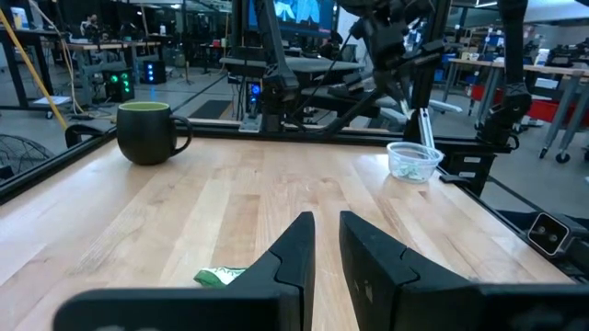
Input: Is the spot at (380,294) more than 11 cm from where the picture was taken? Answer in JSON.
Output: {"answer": false}
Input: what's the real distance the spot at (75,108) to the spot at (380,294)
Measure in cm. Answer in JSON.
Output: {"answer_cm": 419.8}
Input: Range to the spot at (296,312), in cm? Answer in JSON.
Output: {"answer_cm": 5.1}
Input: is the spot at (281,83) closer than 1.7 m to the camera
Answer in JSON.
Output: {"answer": true}
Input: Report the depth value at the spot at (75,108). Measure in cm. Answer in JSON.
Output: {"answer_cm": 333.8}
